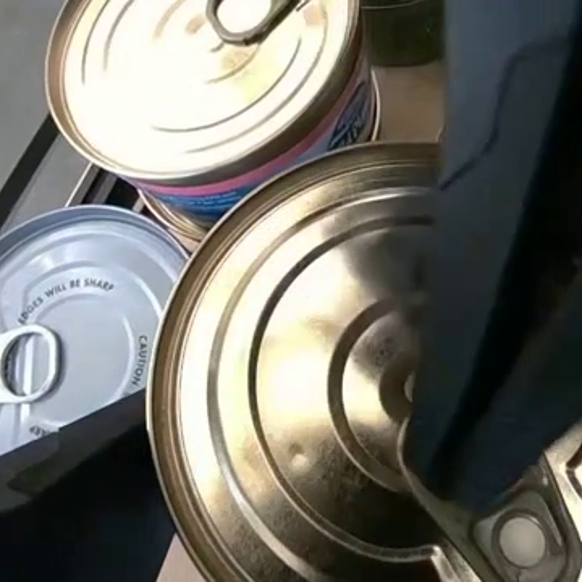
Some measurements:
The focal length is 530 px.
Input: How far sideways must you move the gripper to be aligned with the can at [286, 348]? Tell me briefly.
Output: Estimate: 0.021 metres left.
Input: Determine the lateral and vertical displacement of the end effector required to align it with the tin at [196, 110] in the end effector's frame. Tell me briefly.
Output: Shift 0.050 metres left and 0.055 metres up.
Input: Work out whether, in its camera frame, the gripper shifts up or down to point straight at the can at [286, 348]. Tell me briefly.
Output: Up, toward the can at [286, 348].
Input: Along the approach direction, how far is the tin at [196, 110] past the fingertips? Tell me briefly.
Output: I'd say 0.033 metres.
